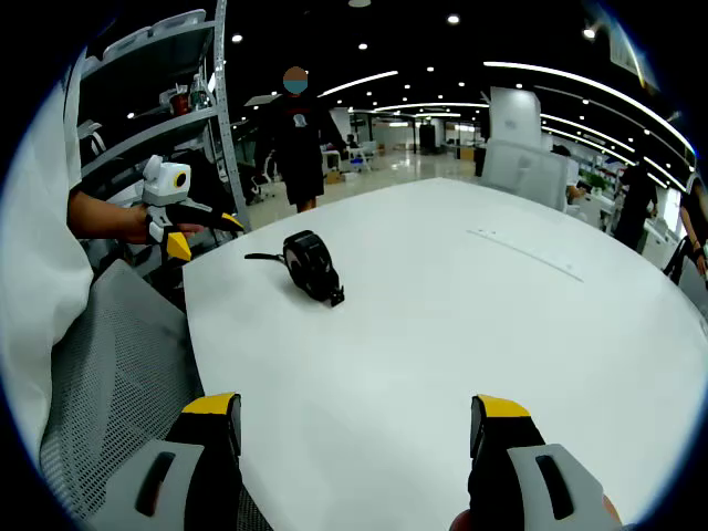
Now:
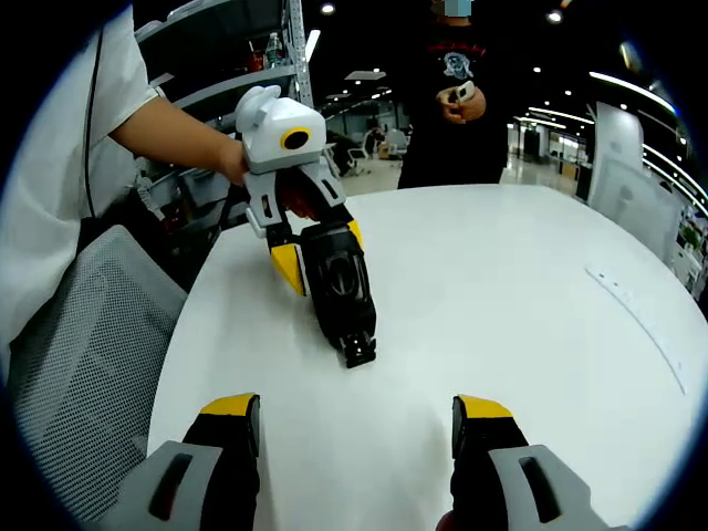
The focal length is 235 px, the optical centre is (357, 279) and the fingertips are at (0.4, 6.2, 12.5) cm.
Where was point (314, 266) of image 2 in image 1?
[302, 255]
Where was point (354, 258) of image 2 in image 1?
[322, 246]
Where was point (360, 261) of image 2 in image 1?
[324, 248]
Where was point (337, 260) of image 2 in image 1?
[314, 248]
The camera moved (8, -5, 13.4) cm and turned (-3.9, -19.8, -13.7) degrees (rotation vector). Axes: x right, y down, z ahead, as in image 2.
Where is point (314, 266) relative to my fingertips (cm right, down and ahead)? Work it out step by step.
In image 1: (302, 255)
Lens distortion: small
With the camera's turn undone = (302, 255) rotated by (3.9, 19.8, 13.7) degrees = (393, 237)
Shift in x = 393 - 314 = 79 px
Pixels from centre = 393 - 357 = 36 px
Depth = (focal length * move right - pixels from centre * move ahead) / shift = (235 * 8 - 36 * 13.4) / 79 = (1880 - 482.4) / 79 = 1397.6 / 79 = 17.7 cm
Right of the camera = (x - centre x) * depth / focal length = (314 - 357) * 17.7 / 235 = -3.2 cm
Down from the camera = (y - centre y) * depth / focal length = (266 - 279) * 17.7 / 235 = -1.0 cm
Offset = (right, down, depth) - fingertips = (-3.2, -1.0, 17.7) - (0.4, 6.2, 12.5) = (-3.6, -7.2, 5.2) cm
Between the fingers? no
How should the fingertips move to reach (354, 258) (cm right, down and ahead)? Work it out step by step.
In image 1: (322, 246)
Lens distortion: small
With the camera's turn undone = (322, 246) rotated by (3.9, 19.8, 13.7) degrees = (415, 231)
Shift in x = 415 - 354 = 61 px
Pixels from centre = 415 - 357 = 58 px
Depth = (focal length * move right - pixels from centre * move ahead) / shift = (235 * 8 - 58 * 13.4) / 61 = (1880 - 777.2) / 61 = 1102.8 / 61 = 18.1 cm
Right of the camera = (x - centre x) * depth / focal length = (354 - 357) * 18.1 / 235 = -0.2 cm
Down from the camera = (y - centre y) * depth / focal length = (258 - 279) * 18.1 / 235 = -1.6 cm
Offset = (right, down, depth) - fingertips = (-0.2, -1.6, 18.1) - (0.4, 6.2, 12.5) = (-0.6, -7.8, 5.6) cm
Between the fingers? no
